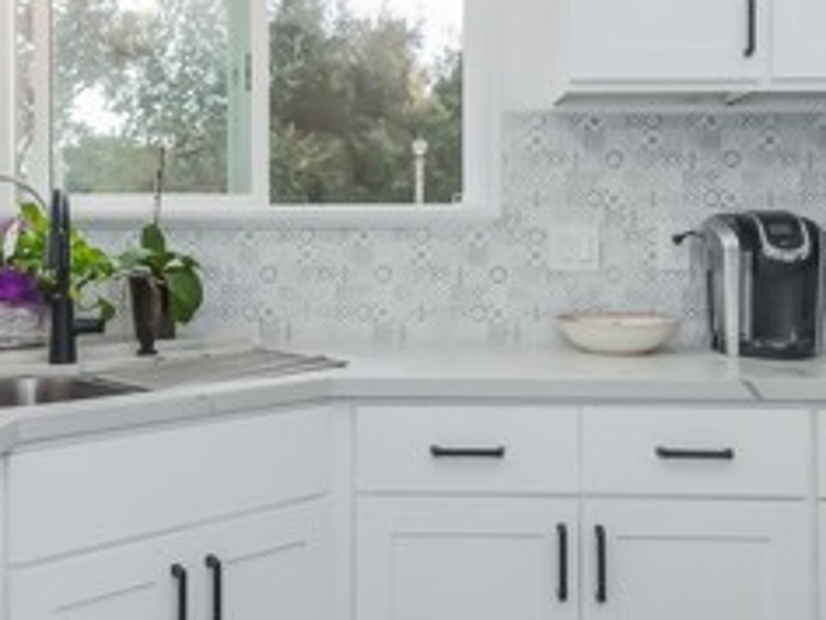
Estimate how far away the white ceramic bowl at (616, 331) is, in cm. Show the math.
Edge pixels: (556, 327), (676, 331)
Actual size ≈ 27.7 cm
Apparent size = sqrt((676 - 556)^2 + (331 - 327)^2) = 120 px
Focal length ≈ 1090 px
Distance from the camera = focal length * actual size / apparent size = 1090 * 27.7 / 120 = 251.6 cm
